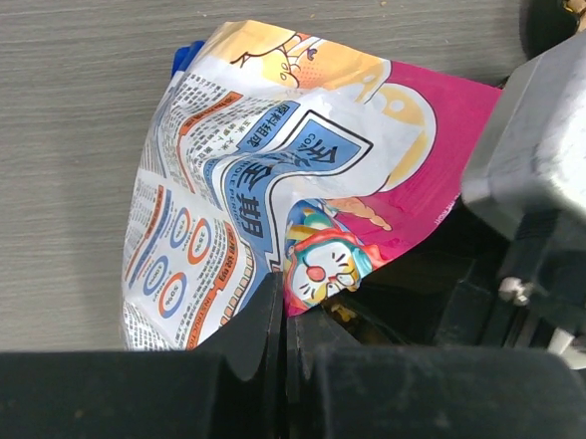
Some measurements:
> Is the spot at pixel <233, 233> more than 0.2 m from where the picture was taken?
no
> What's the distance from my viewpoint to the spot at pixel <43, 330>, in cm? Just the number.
43.3
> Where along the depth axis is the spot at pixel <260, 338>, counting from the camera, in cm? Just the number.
8.7
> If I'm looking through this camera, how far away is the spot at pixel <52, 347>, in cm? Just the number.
43.6
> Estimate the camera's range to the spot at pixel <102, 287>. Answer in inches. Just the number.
17.1
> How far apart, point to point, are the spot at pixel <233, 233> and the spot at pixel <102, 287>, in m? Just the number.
0.325
